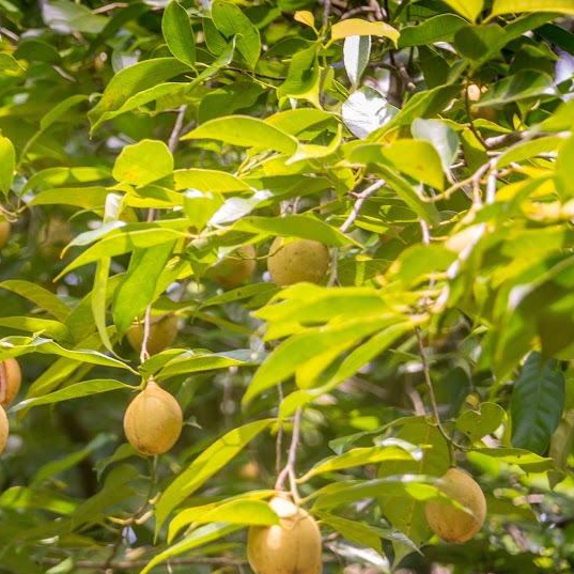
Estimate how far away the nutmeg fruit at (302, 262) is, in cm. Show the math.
Opposite edges: (267, 262), (330, 262)
Real size ≈ 5.3 cm
Size in pixels = 330 - 267 = 63 px
Focal length ≈ 3120 px
Depth = focal length × real size / size in pixels = 3120 × 5.3 / 63 = 262.5 cm
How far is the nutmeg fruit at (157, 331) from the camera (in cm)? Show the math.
Opposite edges: (125, 333), (177, 333)
Real size ≈ 4.7 cm
Size in pixels = 177 - 125 = 52 px
Depth = focal length × real size / size in pixels = 3120 × 4.7 / 52 = 282.0 cm
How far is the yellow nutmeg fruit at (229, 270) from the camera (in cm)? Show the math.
Opposite edges: (209, 280), (255, 250)
Real size ≈ 5.1 cm
Size in pixels = √((255 - 209)² + (280 - 250)²) = 55 px
Depth = focal length × real size / size in pixels = 3120 × 5.1 / 55 = 289.3 cm
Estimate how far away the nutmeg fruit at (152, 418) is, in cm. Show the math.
Opposite edges: (176, 399), (130, 445)
Real size ≈ 5.4 cm
Size in pixels = √((176 - 130)² + (445 - 399)²) = 65 px
Depth = focal length × real size / size in pixels = 3120 × 5.4 / 65 = 259.2 cm
